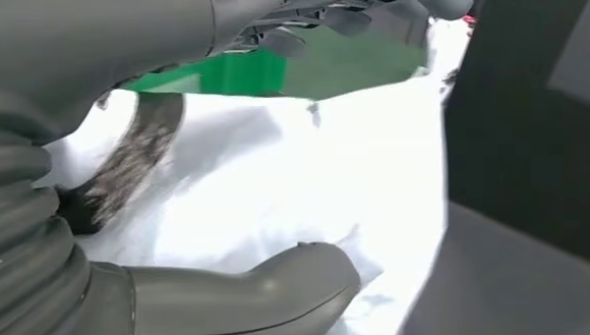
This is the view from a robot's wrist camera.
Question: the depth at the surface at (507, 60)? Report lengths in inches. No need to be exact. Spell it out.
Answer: nine inches

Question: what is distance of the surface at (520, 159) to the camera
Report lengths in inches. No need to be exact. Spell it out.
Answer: nine inches

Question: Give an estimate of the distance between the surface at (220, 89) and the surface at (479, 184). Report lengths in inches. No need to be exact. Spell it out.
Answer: eight inches

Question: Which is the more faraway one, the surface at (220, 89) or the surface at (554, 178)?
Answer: the surface at (220, 89)

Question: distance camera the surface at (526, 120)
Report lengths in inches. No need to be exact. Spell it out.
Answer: nine inches

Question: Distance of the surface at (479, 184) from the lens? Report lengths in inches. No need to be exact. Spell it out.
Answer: ten inches

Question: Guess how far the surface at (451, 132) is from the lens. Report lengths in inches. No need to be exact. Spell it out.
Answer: ten inches

